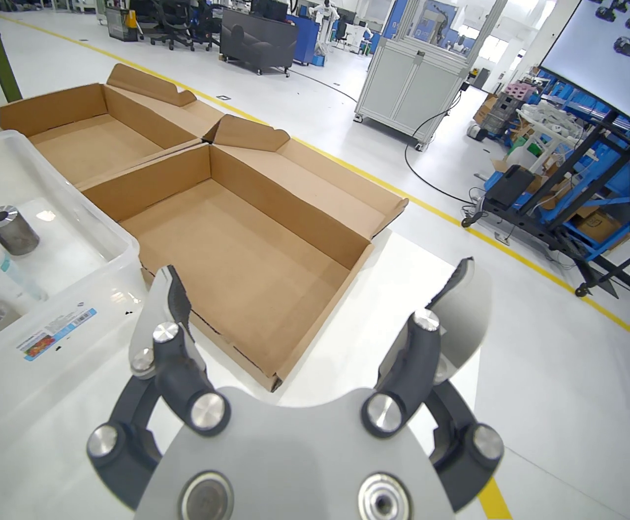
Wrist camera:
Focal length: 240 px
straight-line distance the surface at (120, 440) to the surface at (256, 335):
22.5 cm.
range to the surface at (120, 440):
6.1 cm.
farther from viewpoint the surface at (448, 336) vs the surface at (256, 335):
The surface at (256, 335).
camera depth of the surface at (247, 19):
271.9 cm.
